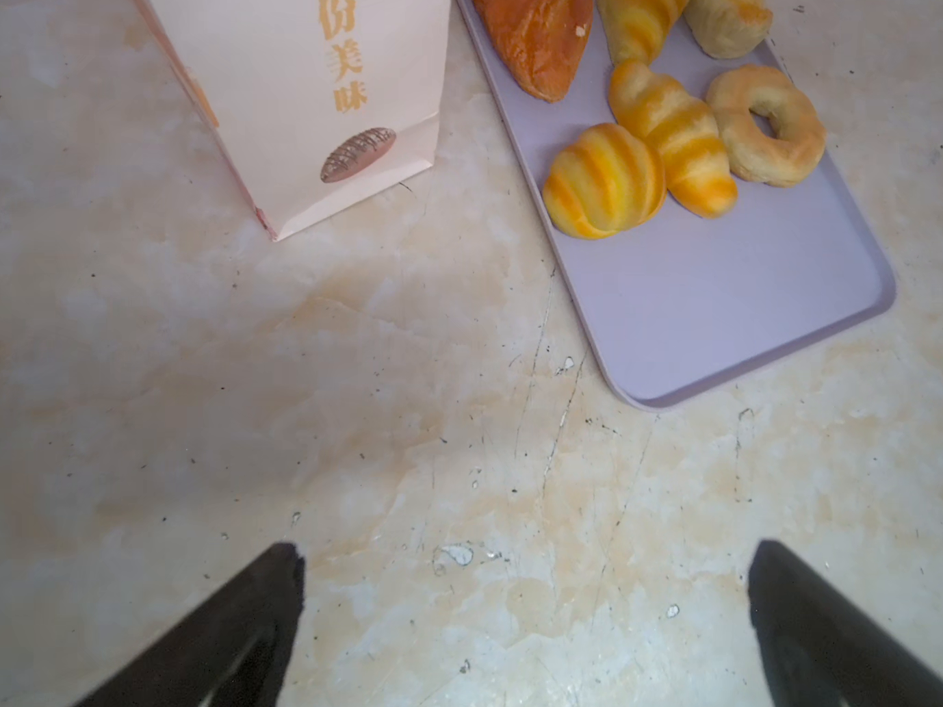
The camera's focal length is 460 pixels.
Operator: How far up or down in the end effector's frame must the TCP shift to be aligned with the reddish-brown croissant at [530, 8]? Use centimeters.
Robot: up: 11.8 cm
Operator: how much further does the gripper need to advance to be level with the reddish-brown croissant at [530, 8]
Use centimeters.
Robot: approx. 31.1 cm
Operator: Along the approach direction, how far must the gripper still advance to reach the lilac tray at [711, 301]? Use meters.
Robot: approx. 0.233 m
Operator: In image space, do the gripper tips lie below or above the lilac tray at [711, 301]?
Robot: below
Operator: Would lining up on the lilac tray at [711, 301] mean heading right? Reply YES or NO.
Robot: YES
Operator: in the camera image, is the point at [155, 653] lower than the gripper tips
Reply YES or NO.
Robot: YES
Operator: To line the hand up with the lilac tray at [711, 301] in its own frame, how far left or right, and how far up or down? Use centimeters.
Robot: right: 13.6 cm; down: 5.6 cm
